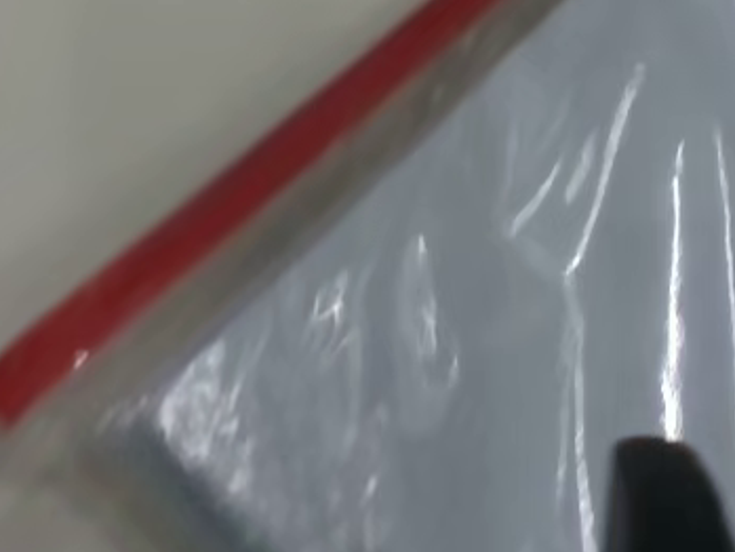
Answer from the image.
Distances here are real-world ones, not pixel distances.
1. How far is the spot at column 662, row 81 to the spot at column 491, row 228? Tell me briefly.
Best guess: 53 mm.
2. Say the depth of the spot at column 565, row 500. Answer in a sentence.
It's 228 mm away.
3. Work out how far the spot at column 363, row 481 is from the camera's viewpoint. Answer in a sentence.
It's about 221 mm away.
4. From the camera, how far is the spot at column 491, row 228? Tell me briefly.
Estimated at 242 mm.
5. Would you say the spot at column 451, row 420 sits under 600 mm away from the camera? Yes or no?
Yes
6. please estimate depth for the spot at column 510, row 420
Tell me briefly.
Roughly 230 mm.
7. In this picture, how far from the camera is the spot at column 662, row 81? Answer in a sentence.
The spot at column 662, row 81 sits about 264 mm away.
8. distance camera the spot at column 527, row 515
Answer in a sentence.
I'd estimate 226 mm.
